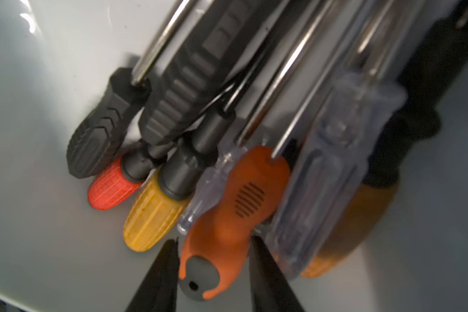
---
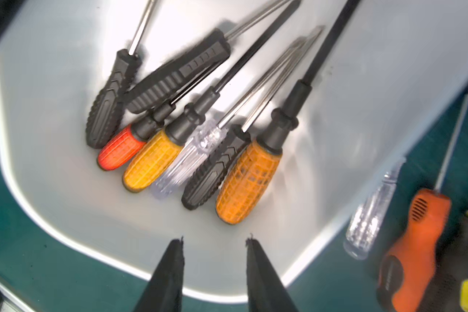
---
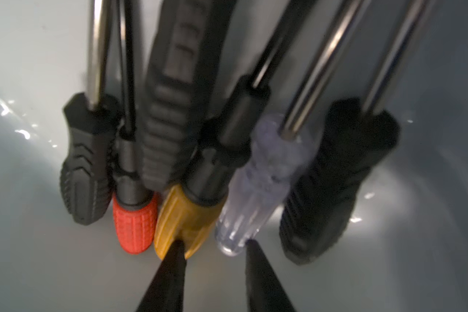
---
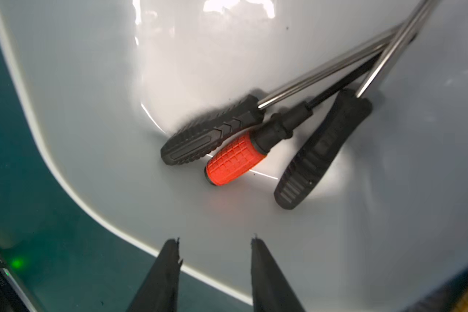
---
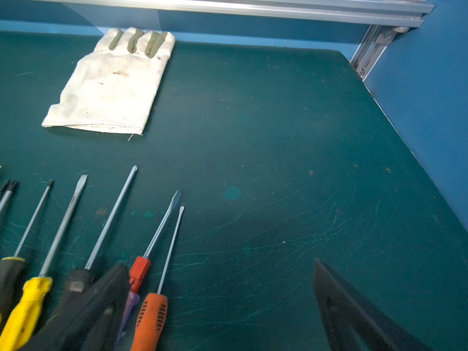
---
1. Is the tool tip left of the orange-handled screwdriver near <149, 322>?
No.
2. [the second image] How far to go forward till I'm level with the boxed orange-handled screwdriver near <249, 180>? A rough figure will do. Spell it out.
Six centimetres.
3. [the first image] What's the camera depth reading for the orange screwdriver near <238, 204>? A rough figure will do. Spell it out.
Ten centimetres.
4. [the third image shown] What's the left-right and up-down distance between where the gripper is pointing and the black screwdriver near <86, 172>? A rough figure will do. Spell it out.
Left: five centimetres; up: three centimetres.
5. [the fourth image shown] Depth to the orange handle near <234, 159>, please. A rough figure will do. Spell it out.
Fourteen centimetres.
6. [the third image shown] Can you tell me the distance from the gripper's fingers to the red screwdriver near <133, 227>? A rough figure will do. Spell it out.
Four centimetres.
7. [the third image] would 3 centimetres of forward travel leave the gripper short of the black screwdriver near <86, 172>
No.
